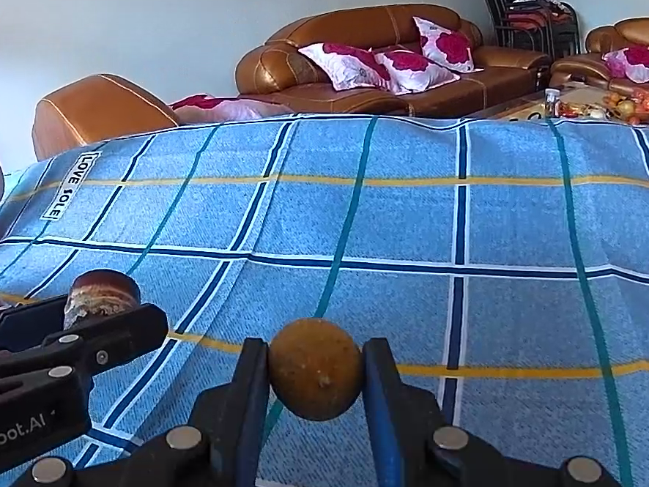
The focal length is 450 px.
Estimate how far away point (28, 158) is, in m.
2.001
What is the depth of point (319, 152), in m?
0.367
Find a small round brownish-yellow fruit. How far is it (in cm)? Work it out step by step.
Location: (316, 364)
Edges: (316, 318), (316, 420)
Size in pixels = 420 - 318 = 102 px
Real size ~ 2.7 cm
Depth = focal length * real size / size in pixels = 450 * 2.7 / 102 = 11.9 cm
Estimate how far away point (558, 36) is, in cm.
307.3
